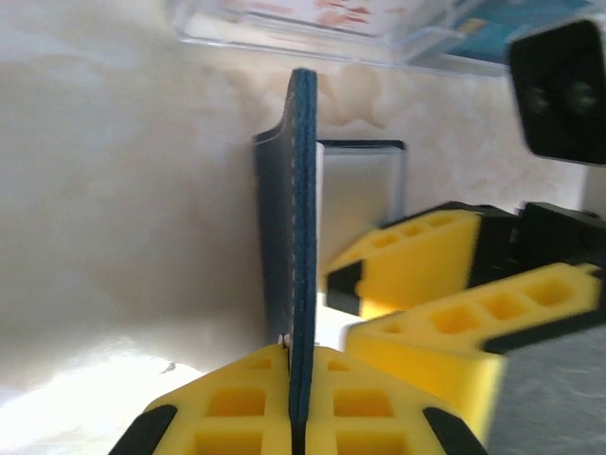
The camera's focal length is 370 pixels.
The distance between the lens and the spot at pixel <470, 268> is 14.1 cm.
Comparing the spot at pixel <301, 311> with the spot at pixel <93, 373>, the object at greater depth is the spot at pixel <93, 373>.
The range from the camera to the spot at pixel <426, 224> is 14.7 cm.
Between the spot at pixel <458, 198> and the spot at pixel <251, 23>, the one that comes first in depth is the spot at pixel <251, 23>.
The range from the camera to the spot at pixel <457, 120> is 20.6 cm.
